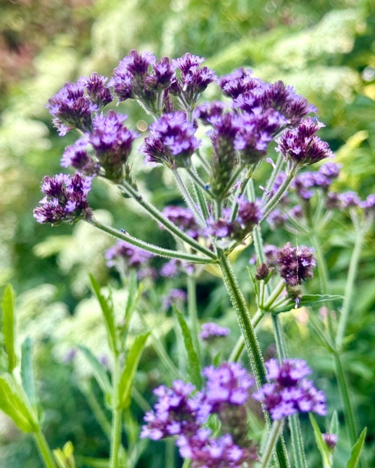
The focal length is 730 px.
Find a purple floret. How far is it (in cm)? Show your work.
Position in the image: (290, 390)
Edges: (266, 375), (326, 408)
Apparent span = √((326 − 266)² + (408 − 375)²) = 68 px
Physical span ≈ 2.0 cm
Depth = focal length × physical span ÷ apparent span = 730 × 2.0 ÷ 68 = 21.5 cm
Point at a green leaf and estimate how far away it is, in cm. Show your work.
Position in the image: (106, 314)
Edges: (91, 274), (116, 351)
Apparent span = √((116 − 91)² + (351 − 274)²) = 81 px
Physical span ≈ 3.3 cm
Depth = focal length × physical span ÷ apparent span = 730 × 3.3 ÷ 81 = 29.7 cm
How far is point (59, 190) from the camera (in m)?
0.260
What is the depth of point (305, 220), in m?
0.393
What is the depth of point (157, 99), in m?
0.266
